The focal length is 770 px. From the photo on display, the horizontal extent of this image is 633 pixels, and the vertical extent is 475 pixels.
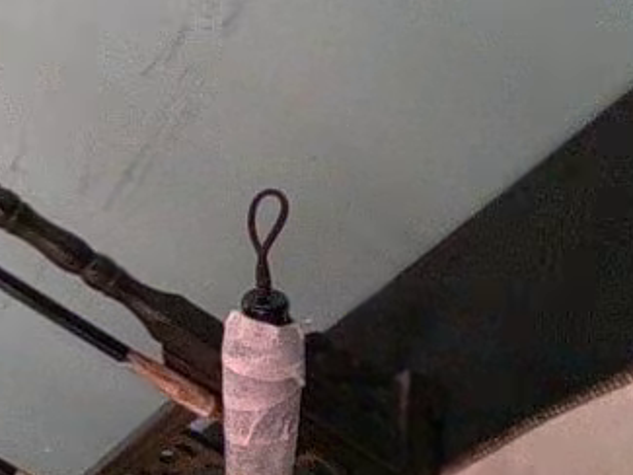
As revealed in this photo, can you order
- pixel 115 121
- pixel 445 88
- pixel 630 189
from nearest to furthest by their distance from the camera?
pixel 630 189, pixel 445 88, pixel 115 121

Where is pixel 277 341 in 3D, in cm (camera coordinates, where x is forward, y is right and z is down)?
(13.7, -0.7, 1.9)

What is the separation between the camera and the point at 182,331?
0.272 metres

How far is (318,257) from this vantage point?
0.463 meters

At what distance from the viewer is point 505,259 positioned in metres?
0.374

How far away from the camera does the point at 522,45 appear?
1.213 ft

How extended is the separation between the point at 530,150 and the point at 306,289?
157 mm

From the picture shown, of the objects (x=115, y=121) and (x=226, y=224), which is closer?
(x=115, y=121)

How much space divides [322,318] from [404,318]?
8.4 cm

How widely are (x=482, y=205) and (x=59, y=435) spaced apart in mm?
404

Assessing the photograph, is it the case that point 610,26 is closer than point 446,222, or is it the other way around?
point 610,26

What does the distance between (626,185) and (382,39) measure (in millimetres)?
127

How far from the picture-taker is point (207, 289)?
1.611ft

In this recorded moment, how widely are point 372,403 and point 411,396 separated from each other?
0.079ft

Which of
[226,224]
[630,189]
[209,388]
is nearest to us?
[209,388]

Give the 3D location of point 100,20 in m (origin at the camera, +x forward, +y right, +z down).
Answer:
(0.380, -0.110, -0.111)

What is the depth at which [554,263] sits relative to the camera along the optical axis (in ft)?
1.121

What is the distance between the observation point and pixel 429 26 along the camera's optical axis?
367mm

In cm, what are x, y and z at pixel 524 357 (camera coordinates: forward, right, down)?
(32.3, 8.3, 4.9)

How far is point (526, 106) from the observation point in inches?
15.29

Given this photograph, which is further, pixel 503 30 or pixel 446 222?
pixel 446 222

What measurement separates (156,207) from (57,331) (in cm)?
15.2

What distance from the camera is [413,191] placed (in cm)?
42.6
